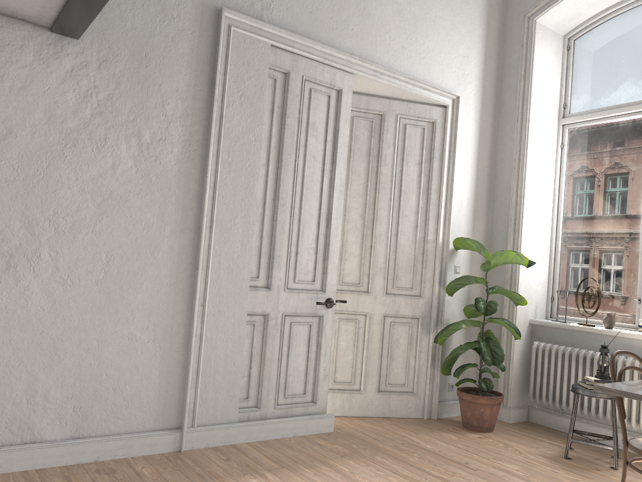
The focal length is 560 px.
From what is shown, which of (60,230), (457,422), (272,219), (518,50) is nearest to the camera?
(60,230)

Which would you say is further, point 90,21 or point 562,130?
point 562,130

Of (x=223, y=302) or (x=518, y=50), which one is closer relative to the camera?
(x=223, y=302)

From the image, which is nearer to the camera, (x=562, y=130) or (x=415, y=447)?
(x=415, y=447)

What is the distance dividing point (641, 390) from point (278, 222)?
246cm

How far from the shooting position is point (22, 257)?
121 inches

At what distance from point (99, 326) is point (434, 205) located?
302 cm

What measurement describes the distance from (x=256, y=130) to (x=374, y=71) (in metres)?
1.24

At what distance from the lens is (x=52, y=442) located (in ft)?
10.4

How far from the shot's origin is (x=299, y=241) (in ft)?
13.7

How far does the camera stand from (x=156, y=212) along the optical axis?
351cm

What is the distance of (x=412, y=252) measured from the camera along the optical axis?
498cm

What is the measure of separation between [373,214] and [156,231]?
206 centimetres

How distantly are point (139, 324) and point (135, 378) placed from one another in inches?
13.3

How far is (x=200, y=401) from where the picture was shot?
3.69 m

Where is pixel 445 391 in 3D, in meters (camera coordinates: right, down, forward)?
(1.14, 1.33, 5.08)

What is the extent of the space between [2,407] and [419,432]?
2.98m

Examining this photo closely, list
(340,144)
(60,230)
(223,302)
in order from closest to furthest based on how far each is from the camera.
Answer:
(60,230), (223,302), (340,144)

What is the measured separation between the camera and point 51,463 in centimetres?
314

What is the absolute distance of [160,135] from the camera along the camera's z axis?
3.52m

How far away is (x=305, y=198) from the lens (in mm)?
4213

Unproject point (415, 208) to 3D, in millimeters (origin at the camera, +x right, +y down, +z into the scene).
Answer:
(847, -333, 4992)

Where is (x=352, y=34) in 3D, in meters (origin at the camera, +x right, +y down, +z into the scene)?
(0.25, -1.67, 4.40)
